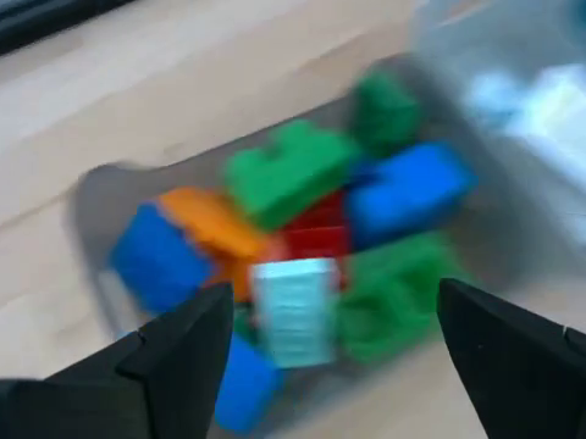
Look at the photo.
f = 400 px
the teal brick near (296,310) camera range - 18.6 centimeters
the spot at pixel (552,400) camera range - 6.4 centimeters
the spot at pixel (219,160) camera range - 27.2 centimeters
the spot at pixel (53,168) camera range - 26.2 centimeters
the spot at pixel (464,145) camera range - 23.5 centimeters
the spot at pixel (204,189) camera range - 26.3 centimeters
